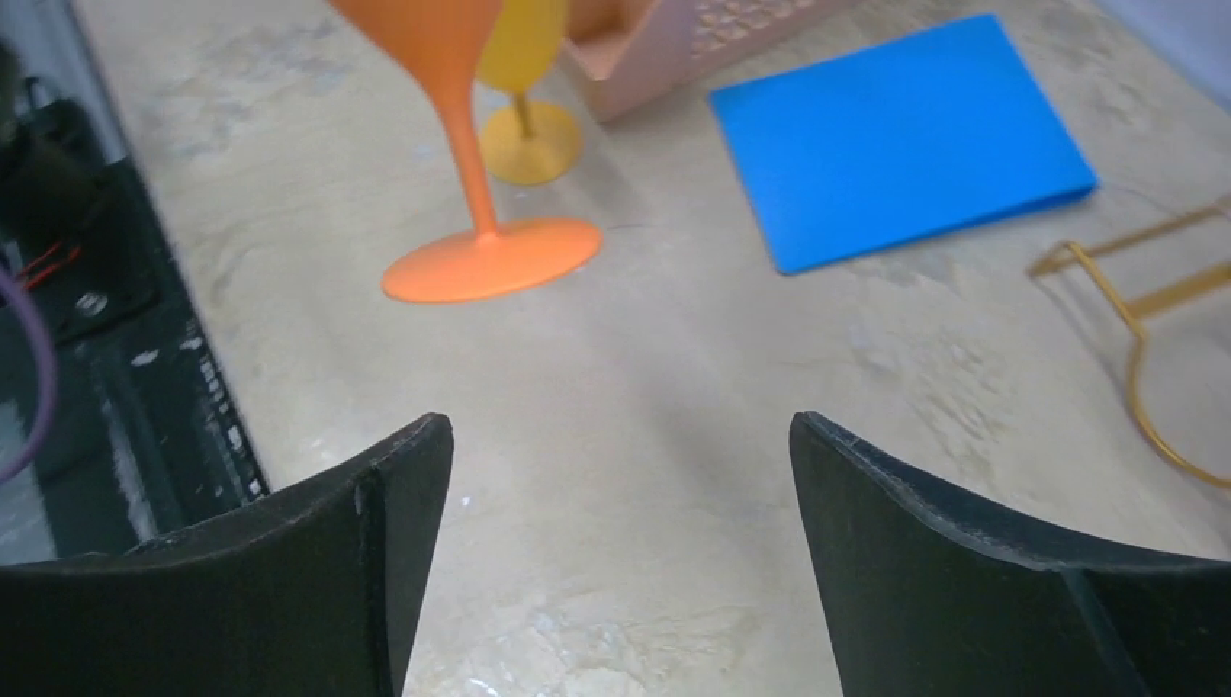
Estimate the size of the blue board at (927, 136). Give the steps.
Actual size ≈ 22.2 cm
Endpoints: (746, 188), (1046, 102)
Size in the image = sqrt((1046 - 746)^2 + (188 - 102)^2) = 312 px
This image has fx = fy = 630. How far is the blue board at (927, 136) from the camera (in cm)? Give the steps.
Distance from the camera = focal length * actual size / size in the image = 630 * 22.2 / 312 = 44.8 cm
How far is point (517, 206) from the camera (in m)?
0.439
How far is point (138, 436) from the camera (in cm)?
37.9
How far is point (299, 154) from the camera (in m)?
0.458
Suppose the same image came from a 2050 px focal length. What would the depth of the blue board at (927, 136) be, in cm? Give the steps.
Distance from the camera = focal length * actual size / size in the image = 2050 * 22.2 / 312 = 145.9 cm
